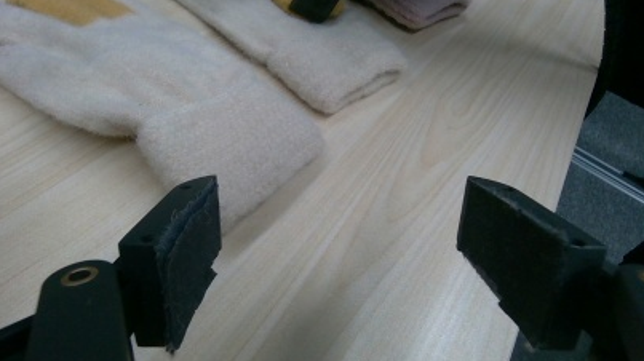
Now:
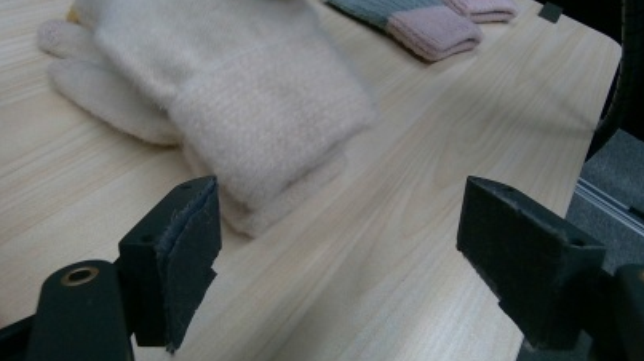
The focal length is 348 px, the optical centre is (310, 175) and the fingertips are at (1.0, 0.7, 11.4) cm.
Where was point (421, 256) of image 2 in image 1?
[408, 242]
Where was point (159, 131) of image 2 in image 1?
[108, 122]
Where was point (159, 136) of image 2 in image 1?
[109, 127]
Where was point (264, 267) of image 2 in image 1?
[237, 264]
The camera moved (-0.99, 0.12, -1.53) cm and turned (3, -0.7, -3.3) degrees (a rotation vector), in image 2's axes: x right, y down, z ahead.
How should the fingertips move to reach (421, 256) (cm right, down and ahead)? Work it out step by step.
Same point in image 1: (408, 242)
Lens distortion: small
Without the rotation = (408, 242) rotated by (-3, 0.7, 3.3) degrees = (409, 267)
Shift in x = 409 - 421 = -12 px
Pixels from centre = 409 - 310 = 99 px
Depth = (focal length * move right - pixels from centre * move ahead) / shift = (348 * (-0.99) - 99 * (-1.53)) / (-12) = (-344.52 - (-151.47)) / (-12) = -193.05 / (-12) = 16.1 cm
Right of the camera = (x - centre x) * depth / focal length = (421 - 310) * 16.1 / 348 = 5.1 cm
Down from the camera = (y - centre y) * depth / focal length = (256 - 175) * 16.1 / 348 = 3.7 cm
Offset = (right, down, depth) - fingertips = (5.1, 3.7, 16.1) - (1.0, 0.7, 11.4) = (4.1, 3.0, 4.7) cm
Between the fingers? no
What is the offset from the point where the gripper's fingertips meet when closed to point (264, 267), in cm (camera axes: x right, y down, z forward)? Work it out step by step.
Same point in image 1: (237, 264)
Lens distortion: small
Without the rotation = (237, 264) rotated by (-3, 0.7, 3.3) degrees = (235, 279)
Shift in x = 235 - 264 = -29 px
Pixels from centre = 235 - 310 = -75 px
Depth = (focal length * move right - pixels from centre * move ahead) / shift = (348 * (-0.99) - (-75) * (-1.53)) / (-29) = (-344.52 - 114.75) / (-29) = -459.27 / (-29) = 15.8 cm
Right of the camera = (x - centre x) * depth / focal length = (264 - 310) * 15.8 / 348 = -2.1 cm
Down from the camera = (y - centre y) * depth / focal length = (267 - 175) * 15.8 / 348 = 4.2 cm
Offset = (right, down, depth) - fingertips = (-2.1, 4.2, 15.8) - (1.0, 0.7, 11.4) = (-3.1, 3.5, 4.4) cm
Between the fingers? no
